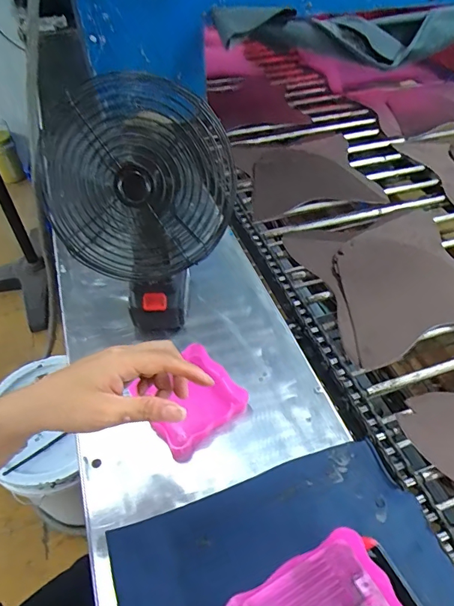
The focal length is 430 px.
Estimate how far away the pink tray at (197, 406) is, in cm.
52.2
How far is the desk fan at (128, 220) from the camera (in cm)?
52.9
